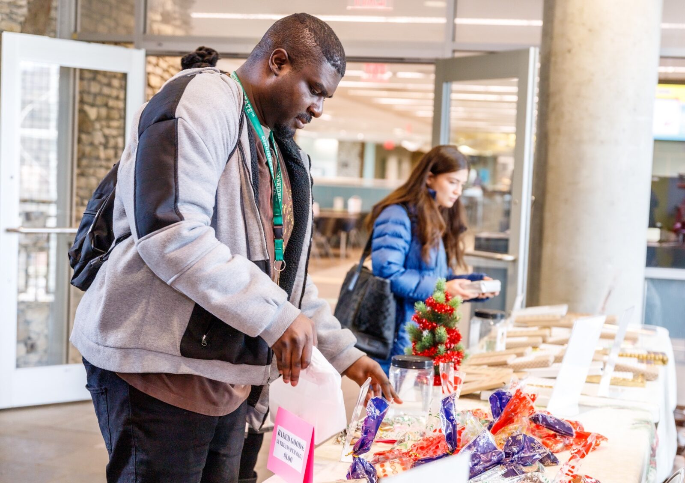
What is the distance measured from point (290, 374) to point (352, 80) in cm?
1088

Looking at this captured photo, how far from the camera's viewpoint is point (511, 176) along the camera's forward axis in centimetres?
457

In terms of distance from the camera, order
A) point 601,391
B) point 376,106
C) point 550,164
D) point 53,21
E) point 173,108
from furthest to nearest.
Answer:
1. point 376,106
2. point 53,21
3. point 550,164
4. point 601,391
5. point 173,108

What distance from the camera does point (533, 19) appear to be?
5047 mm

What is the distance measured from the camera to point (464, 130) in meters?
5.19

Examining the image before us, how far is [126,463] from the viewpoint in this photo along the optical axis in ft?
3.84

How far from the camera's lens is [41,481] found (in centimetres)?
337

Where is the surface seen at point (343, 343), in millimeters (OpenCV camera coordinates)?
(1, 204, 1464)

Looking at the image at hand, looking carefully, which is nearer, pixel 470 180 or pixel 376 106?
pixel 470 180

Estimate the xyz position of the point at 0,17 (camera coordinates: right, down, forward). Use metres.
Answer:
(-2.11, -1.38, 4.52)

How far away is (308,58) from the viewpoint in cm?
120

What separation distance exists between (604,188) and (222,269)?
3.50 meters

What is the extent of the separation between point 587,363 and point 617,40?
8.84 ft

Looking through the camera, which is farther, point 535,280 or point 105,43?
point 105,43

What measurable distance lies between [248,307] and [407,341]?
1.84 metres

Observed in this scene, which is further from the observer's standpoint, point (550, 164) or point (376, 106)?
point (376, 106)

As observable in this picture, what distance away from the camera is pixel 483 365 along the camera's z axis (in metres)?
2.24

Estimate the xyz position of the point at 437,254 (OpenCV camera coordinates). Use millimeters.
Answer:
(380, 50, 2916)

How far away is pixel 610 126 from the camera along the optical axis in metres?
4.05

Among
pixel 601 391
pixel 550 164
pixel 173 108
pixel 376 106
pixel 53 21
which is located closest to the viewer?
pixel 173 108

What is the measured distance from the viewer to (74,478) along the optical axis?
342 centimetres

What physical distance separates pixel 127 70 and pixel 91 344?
399 cm

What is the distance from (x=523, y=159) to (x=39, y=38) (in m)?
3.02
